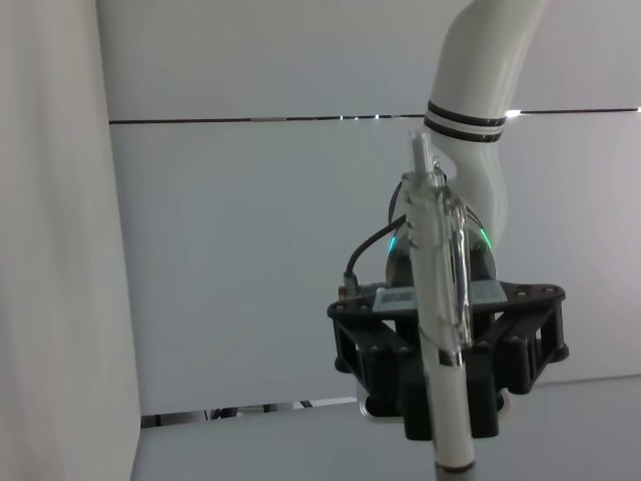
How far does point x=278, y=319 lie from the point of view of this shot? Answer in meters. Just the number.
0.865

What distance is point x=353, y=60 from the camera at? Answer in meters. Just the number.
0.781

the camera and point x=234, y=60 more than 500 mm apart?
yes

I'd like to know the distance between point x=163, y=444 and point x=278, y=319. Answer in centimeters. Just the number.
23.0

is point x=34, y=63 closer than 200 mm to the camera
no

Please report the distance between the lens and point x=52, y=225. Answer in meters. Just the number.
0.483

